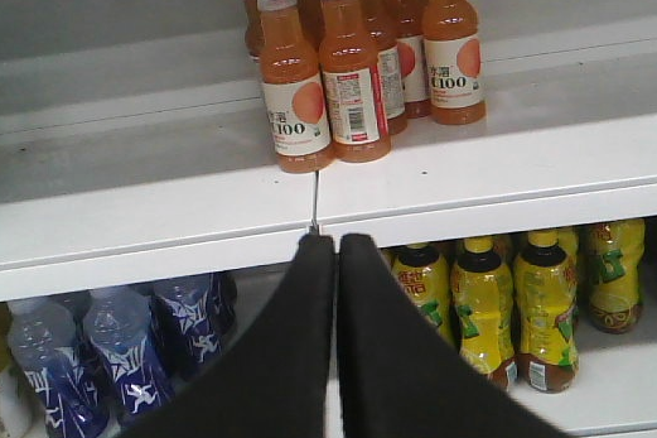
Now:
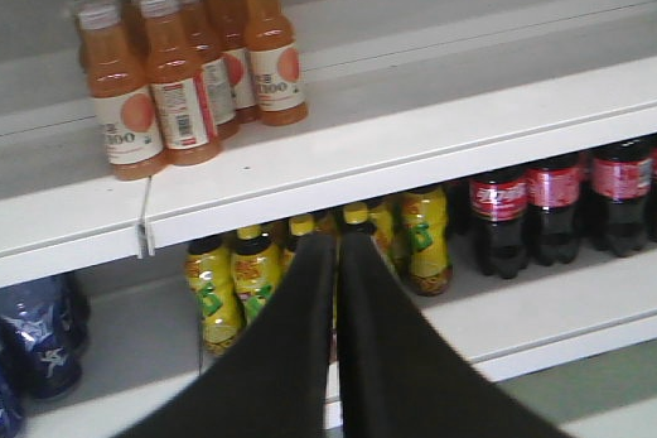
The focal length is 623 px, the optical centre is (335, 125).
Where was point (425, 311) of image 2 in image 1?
[606, 351]
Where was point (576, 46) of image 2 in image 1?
out of view
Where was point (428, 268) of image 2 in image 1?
[615, 302]
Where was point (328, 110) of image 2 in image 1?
[508, 111]
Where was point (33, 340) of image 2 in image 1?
[187, 323]
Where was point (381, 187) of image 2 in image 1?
[586, 212]
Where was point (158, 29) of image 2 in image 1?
[335, 13]
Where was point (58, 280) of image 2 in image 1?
hidden
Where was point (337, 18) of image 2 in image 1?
[522, 5]
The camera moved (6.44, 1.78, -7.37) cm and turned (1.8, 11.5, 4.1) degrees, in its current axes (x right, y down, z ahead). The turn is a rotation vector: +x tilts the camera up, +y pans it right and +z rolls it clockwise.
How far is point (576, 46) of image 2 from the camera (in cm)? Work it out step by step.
Same point in image 1: out of view, so can't triangulate
Depth by eye: about 94.7 cm
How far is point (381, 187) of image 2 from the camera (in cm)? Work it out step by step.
Same point in image 1: (586, 212)
Lens distortion: small
With the camera's turn undone = (586, 212) rotated by (-1.8, -11.5, -4.1) degrees = (456, 214)
Parallax in x = 456 - 381 = 75 px
Pixels from centre = 456 - 335 = 121 px
Depth = (focal length * move right - pixels from centre * move ahead) / parallax = (623 * 6.44 - 121 * (-7.37)) / 75 = (4012.12 - (-891.77)) / 75 = 4903.89 / 75 = 65.4 cm
